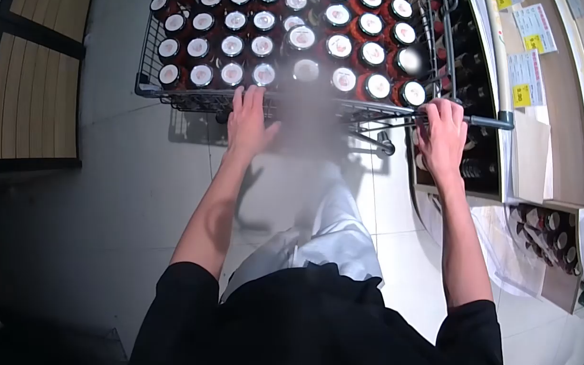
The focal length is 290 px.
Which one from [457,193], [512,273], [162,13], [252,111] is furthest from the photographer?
[512,273]

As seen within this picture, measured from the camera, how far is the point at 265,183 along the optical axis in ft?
4.781

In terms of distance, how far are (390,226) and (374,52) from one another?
3.469 ft

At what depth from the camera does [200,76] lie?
2.053ft

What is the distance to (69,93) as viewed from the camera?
1.435 m

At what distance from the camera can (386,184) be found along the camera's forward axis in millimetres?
1428

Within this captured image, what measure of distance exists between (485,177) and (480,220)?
0.157 metres

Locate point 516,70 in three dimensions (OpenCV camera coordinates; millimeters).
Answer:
(559, -303, 540)

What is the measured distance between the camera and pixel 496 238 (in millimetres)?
781

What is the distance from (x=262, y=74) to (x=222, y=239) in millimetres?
424

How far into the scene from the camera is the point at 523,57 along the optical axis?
0.511 m

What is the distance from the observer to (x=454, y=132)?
1.455 feet

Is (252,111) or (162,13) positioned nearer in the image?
(252,111)

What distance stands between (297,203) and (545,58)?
3.719 ft

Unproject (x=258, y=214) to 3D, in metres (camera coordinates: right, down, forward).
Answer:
(-0.177, 0.166, 1.531)

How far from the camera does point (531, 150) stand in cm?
57.8

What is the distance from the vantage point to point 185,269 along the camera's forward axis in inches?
13.65

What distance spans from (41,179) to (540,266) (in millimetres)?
2942

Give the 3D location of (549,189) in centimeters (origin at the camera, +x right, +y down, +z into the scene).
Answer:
(69.5, -0.5, 56.5)

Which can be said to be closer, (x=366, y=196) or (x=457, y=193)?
(x=457, y=193)

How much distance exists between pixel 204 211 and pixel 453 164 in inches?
16.03

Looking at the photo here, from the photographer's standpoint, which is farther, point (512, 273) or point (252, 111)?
point (512, 273)

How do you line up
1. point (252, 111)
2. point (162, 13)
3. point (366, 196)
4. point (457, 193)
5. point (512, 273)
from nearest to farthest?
point (457, 193) < point (252, 111) < point (162, 13) < point (512, 273) < point (366, 196)
